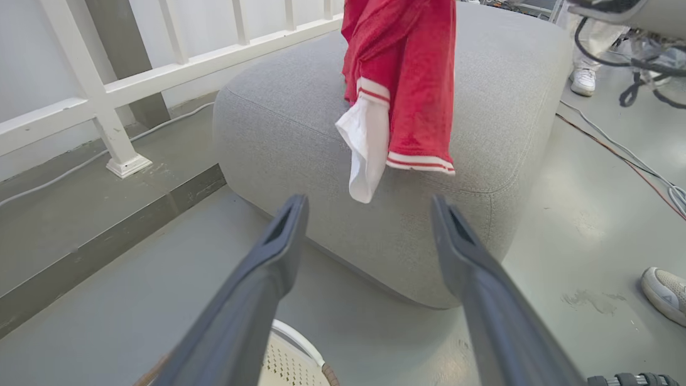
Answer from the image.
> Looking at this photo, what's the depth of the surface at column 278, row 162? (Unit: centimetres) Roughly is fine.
Somewhere near 49 cm.
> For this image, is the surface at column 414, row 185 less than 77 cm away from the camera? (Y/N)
Y
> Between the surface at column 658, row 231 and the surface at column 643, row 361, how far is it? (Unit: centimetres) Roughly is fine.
They're about 43 cm apart.
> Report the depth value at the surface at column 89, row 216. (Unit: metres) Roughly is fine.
Estimated at 0.62 m.
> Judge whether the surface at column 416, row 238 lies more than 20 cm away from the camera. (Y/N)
Y
